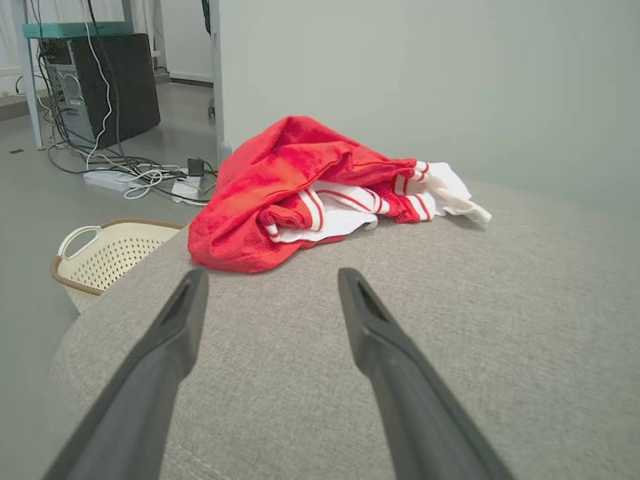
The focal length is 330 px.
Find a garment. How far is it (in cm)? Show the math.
Location: (309, 187)
Opposite edges: (315, 120), (341, 239)
Size in pixels = sqrt((341 - 315)^2 + (239 - 120)^2) = 122 px
True size ≈ 11.8 cm
Distance = focal length * true size / size in pixels = 330 * 11.8 / 122 = 31.9 cm
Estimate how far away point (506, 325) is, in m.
0.221
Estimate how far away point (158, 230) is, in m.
0.728
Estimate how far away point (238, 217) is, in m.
0.258
